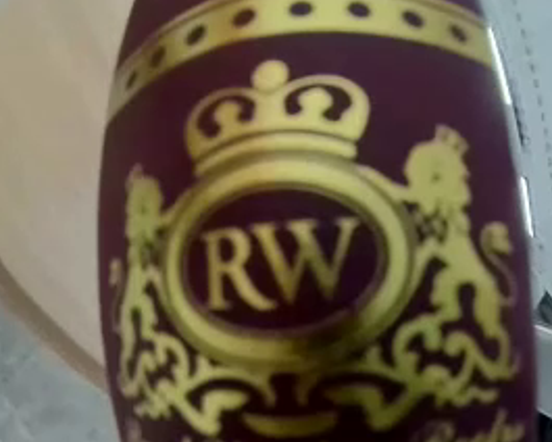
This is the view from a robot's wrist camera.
Prompt: Please tell me whether the surface at <353, 424> or the surface at <213, 219> is farther from the camera.
Response: the surface at <213, 219>

Prompt: Who is nearer to the camera, the surface at <388, 242> or the surface at <507, 76>?
Response: the surface at <388, 242>

Prompt: Measure the surface at <388, 242> to the surface at <507, 76>, straight line.
Response: approx. 5.814 m

Prompt: Please tell me the depth of the surface at <365, 219> as seen from the camera.
Response: approx. 0.067 m

Prompt: The surface at <303, 357> — depth?
Response: approx. 0.061 m

Prompt: the depth at the surface at <300, 232>?
Response: approx. 0.069 m

